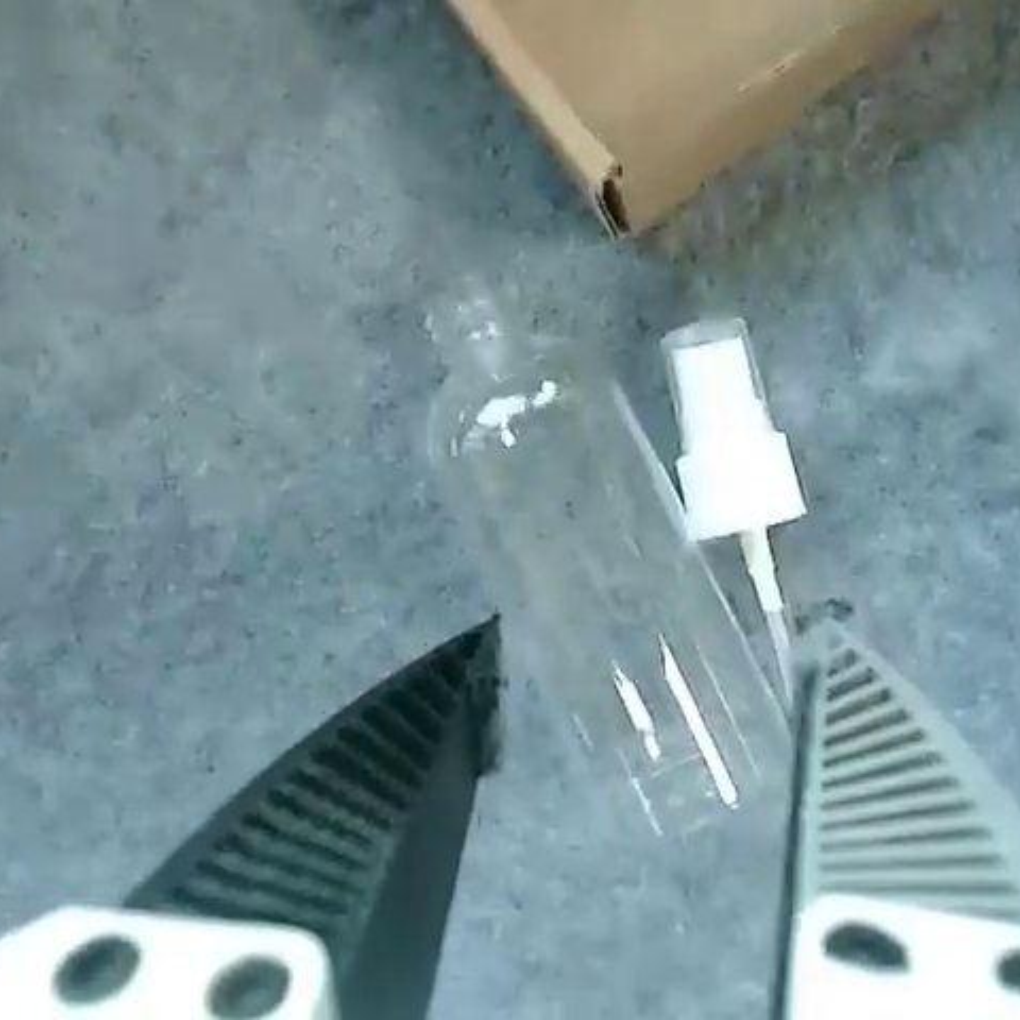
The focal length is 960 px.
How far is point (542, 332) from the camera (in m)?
0.21
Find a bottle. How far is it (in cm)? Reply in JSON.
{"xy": [610, 604], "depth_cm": 20.8}
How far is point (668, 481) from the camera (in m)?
0.20
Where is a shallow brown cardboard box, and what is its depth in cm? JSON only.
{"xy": [649, 94], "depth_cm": 19.9}
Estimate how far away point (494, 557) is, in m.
0.21
